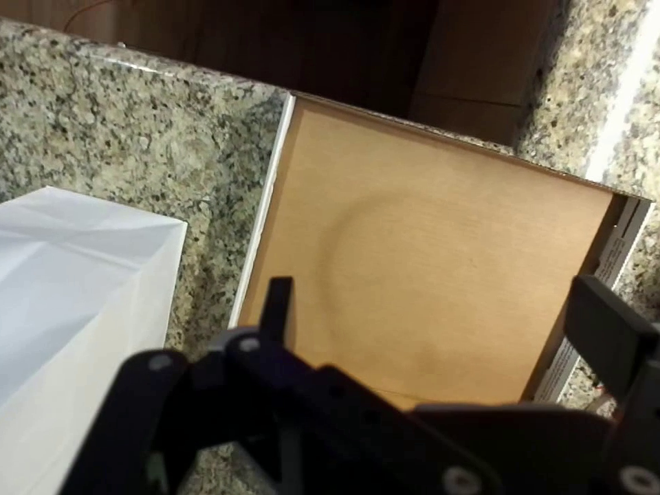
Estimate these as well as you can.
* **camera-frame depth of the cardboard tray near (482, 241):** 58.0 centimetres
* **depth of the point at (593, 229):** 58.4 centimetres
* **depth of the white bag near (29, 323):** 31.3 centimetres
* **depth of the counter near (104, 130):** 52.3 centimetres
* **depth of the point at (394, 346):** 61.3 centimetres
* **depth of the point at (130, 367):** 10.8 centimetres
